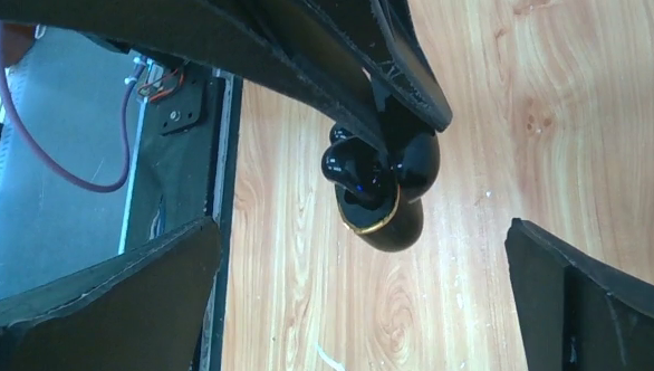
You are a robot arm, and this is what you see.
Question: Depth reading at point [457, 18]? A rough figure will do.
Answer: 35 cm

Question: Between point [151, 7] and point [239, 320], which is nearer the lens?
Answer: point [151, 7]

Question: what is the distance from camera to point [60, 93] minus the distance to point [394, 46]
A rough figure will do.
Answer: 61 cm

